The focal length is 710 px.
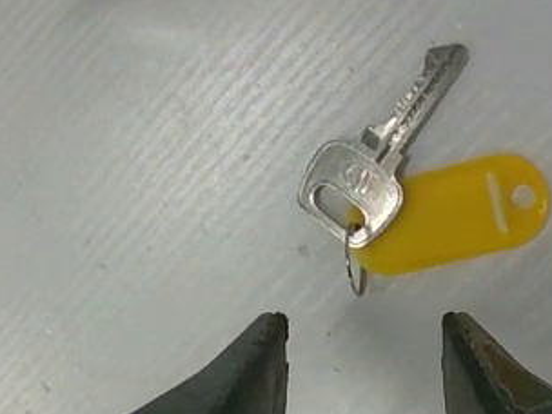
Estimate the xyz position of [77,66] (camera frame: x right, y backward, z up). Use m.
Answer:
(-0.050, -0.190, 0.035)

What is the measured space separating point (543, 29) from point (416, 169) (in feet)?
0.139

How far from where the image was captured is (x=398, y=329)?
0.171 meters

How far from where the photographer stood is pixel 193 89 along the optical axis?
181 millimetres

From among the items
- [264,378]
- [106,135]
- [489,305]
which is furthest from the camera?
[106,135]

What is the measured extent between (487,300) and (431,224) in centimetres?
2.3

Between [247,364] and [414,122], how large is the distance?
0.260ft

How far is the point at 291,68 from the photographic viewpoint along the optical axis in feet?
0.566

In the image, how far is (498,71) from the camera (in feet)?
0.518

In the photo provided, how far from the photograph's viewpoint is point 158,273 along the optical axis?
7.44 inches

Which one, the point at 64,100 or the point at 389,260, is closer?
the point at 389,260

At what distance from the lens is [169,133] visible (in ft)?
0.603

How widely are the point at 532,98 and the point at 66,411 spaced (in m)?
0.149

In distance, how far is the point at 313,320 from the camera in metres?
0.177

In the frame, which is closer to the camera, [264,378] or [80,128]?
[264,378]

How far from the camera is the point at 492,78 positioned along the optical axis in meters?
0.158

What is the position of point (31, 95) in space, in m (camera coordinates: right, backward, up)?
(-0.062, -0.194, 0.028)

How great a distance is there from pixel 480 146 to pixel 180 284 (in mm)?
84

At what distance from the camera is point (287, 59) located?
173 millimetres

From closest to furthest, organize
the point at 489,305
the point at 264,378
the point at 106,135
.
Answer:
1. the point at 264,378
2. the point at 489,305
3. the point at 106,135

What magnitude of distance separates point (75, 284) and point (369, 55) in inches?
3.87

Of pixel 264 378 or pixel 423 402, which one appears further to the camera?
pixel 423 402

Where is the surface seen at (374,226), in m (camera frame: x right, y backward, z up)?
(0.024, -0.169, -0.005)
